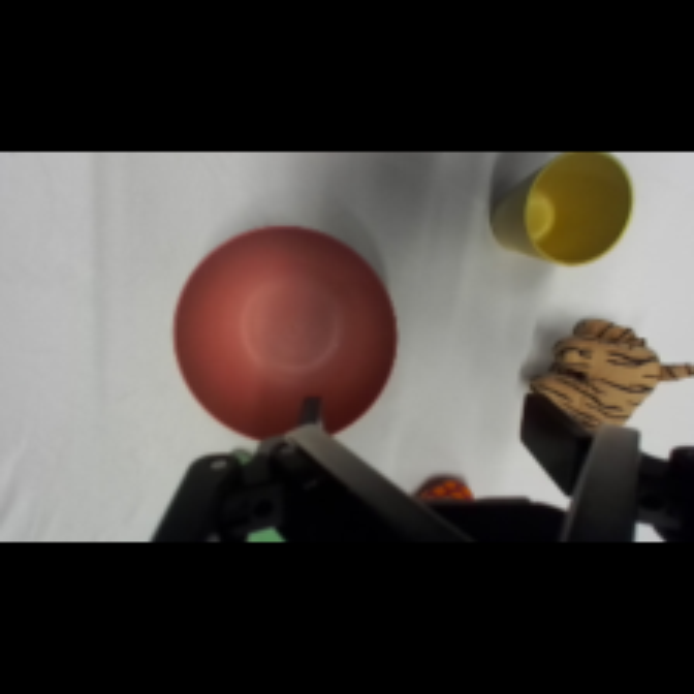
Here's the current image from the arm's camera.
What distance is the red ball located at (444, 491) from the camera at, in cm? 38.7 cm.
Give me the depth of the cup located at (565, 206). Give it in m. Roughly 0.324 m.
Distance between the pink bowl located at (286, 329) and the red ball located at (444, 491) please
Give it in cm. My estimate is 23.0 cm.
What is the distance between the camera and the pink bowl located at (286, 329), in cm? Its depth is about 34.7 cm.
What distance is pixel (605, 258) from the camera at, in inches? 13.9 in from the camera.
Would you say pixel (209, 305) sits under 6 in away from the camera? No
